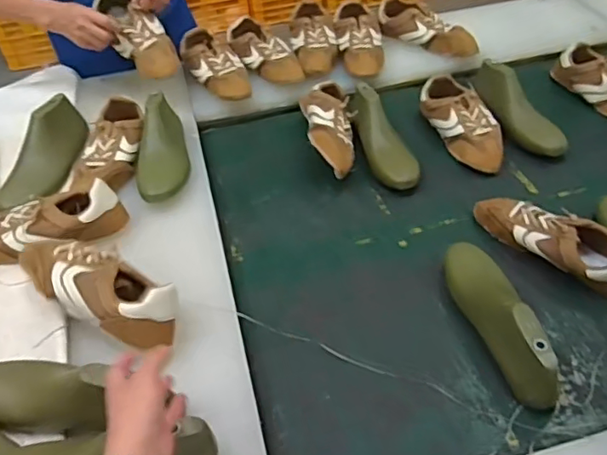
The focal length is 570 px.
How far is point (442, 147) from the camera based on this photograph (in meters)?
1.115

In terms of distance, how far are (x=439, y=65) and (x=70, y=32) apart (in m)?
0.786

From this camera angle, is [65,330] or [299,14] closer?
[65,330]

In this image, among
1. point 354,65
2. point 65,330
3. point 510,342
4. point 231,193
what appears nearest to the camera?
point 510,342

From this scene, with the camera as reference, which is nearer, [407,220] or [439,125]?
[407,220]

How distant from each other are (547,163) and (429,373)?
53.2 cm

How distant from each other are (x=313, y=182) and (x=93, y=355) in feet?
1.669

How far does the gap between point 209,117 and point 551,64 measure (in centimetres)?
76.0

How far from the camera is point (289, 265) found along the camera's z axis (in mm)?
933

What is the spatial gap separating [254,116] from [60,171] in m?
0.417

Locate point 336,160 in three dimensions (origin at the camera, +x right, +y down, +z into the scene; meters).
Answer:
(0.060, -0.120, 1.013)

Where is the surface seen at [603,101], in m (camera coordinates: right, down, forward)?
(0.626, -0.263, 1.174)

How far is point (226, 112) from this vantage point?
1.219m

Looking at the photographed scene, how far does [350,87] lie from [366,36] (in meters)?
0.163

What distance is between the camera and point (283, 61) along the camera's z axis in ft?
4.007

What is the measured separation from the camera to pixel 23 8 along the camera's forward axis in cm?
115.4

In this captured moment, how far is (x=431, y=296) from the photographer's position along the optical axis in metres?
0.855

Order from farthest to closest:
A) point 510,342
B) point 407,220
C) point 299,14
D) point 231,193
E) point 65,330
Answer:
point 299,14
point 231,193
point 407,220
point 65,330
point 510,342

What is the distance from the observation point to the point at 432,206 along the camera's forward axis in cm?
99.9

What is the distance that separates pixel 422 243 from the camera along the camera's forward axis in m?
0.937

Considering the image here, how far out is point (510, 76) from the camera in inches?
43.17

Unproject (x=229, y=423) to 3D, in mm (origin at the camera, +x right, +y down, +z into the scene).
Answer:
(-89, 235, 685)

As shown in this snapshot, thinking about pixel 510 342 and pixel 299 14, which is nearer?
pixel 510 342
